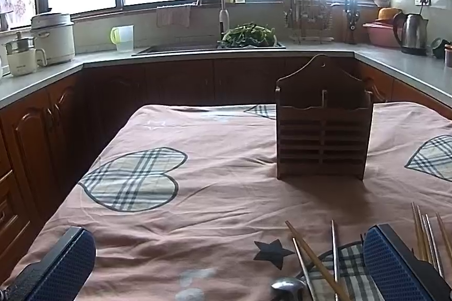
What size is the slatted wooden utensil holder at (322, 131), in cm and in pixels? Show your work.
Real size ≈ 19.0 cm
Edge pixels: (323, 175), (324, 56)
Apparent size = √((324 − 323)² + (175 − 56)²) = 119 px
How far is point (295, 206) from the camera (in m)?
0.43
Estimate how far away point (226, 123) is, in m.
0.74
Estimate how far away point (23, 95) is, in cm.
111.4
